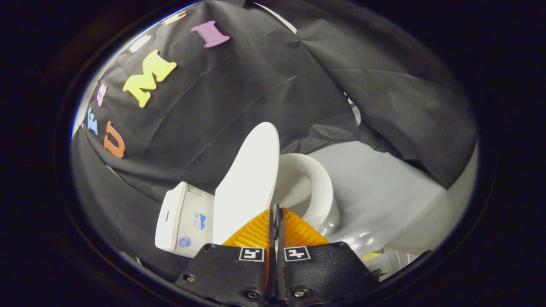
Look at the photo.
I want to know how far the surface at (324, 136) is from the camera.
The camera is 38.8 in from the surface at (324, 136).

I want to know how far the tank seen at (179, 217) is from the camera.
The camera is 13.4 in from the tank seen at (179, 217).

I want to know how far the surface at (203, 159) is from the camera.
The camera is 37.0 in from the surface at (203, 159).

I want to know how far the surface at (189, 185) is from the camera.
The camera is 20.2 in from the surface at (189, 185).

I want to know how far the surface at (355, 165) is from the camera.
The camera is 30.8 in from the surface at (355, 165).

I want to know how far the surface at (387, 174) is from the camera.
The camera is 23.0 in from the surface at (387, 174).

